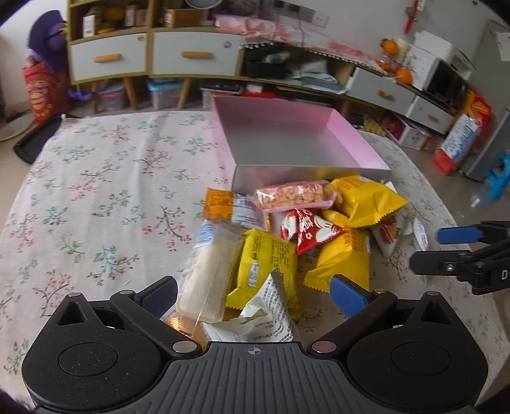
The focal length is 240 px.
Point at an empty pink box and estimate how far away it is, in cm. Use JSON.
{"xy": [360, 140], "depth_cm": 37.0}
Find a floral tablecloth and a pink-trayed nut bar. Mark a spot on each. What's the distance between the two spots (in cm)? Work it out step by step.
Floral tablecloth: pixel (96, 191), depth ≈ 24.3 cm
Pink-trayed nut bar: pixel (293, 194), depth ≈ 23.5 cm
Offset across the image ≈ 23.3 cm
Depth offset = 24.3 - 23.5 = 0.8 cm
Total distance = √(offset across the image² + depth offset²) = √(23.3² + 0.8²) = 23.3 cm
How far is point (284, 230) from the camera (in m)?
0.251
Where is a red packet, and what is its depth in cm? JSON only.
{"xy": [306, 231], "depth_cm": 22.1}
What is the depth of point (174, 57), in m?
0.748
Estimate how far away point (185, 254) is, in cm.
22.0
